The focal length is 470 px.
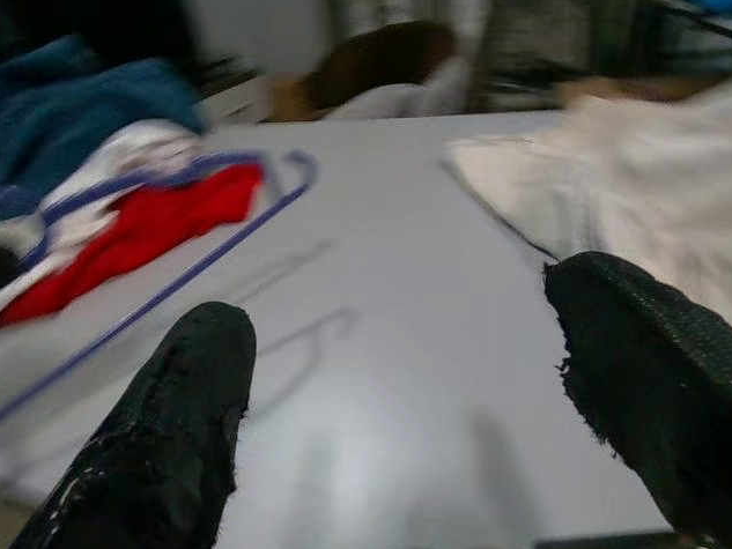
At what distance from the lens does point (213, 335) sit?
8.0cm

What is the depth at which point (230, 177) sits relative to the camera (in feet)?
1.84

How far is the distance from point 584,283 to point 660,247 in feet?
0.96

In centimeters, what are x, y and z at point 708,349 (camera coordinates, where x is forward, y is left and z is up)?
(6.3, -4.6, -1.0)

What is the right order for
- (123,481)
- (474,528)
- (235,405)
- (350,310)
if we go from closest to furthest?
(123,481), (235,405), (474,528), (350,310)

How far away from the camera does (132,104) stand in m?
0.51

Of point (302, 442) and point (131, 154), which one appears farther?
point (131, 154)

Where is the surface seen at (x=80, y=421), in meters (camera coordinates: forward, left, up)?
(0.275, 0.167, -0.086)

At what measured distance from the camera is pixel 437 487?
245 mm

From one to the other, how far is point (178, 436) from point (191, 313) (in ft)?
0.10

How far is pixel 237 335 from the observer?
0.09 meters

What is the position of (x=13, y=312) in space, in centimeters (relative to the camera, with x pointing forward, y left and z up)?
(36.0, 27.1, -2.9)

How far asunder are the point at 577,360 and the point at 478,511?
17.6 cm

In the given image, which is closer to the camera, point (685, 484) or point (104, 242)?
point (685, 484)

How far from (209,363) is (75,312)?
35.6cm

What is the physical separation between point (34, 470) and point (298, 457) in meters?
0.14

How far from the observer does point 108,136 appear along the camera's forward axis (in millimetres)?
497

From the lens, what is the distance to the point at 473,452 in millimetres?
263

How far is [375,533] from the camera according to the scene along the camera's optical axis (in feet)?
0.74

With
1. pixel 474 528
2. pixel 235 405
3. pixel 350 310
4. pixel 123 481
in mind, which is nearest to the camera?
pixel 123 481

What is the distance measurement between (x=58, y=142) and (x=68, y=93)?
0.05 meters

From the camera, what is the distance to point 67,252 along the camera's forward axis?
1.357 feet

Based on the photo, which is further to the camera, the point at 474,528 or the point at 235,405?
the point at 474,528
